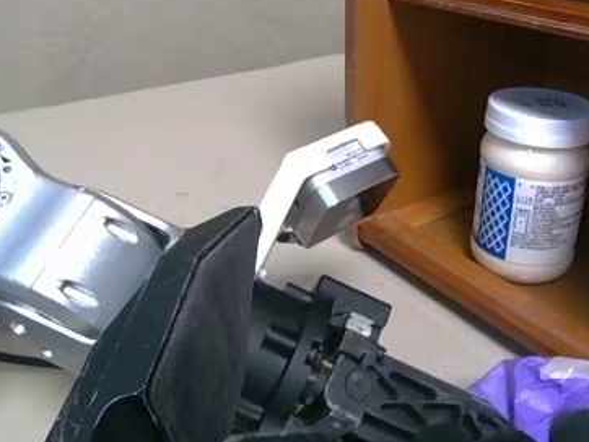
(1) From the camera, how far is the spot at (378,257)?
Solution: 38.1 cm
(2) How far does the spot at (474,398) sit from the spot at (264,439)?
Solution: 15.6 cm
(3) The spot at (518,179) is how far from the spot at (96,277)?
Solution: 19.3 cm
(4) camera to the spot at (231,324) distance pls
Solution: 9.8 cm
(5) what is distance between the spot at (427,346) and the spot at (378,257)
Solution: 8.4 cm
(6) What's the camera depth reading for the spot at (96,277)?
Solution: 20.3 cm
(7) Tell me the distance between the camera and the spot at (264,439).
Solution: 6.4 cm
